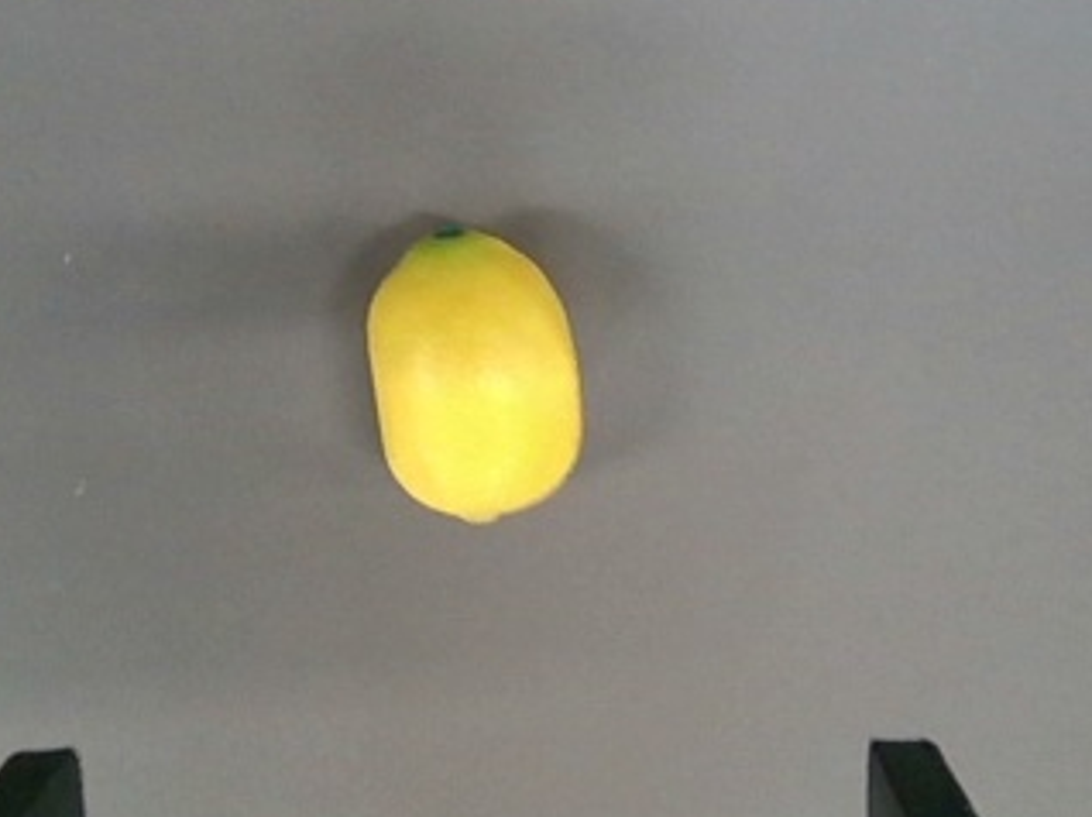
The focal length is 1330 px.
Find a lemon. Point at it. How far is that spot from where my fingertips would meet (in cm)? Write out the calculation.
Where the fingertips would meet: at (477, 767), depth ~ 16.4 cm
Lemon: at (468, 331), depth ~ 37.2 cm
Forward = object depth - fingertip depth = 37.2 - 16.4 = 20.8 cm
Right of the fingertips ~ -1.6 cm
Down from the fingertips ~ -4.6 cm
Distance = sqrt(forward**2 + right**2 + down**2) = sqrt(20.8**2 + (-1.6)**2 + (-4.6)**2) = 21.4 cm
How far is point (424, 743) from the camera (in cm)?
48.5
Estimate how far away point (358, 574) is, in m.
0.461
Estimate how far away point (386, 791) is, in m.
0.492
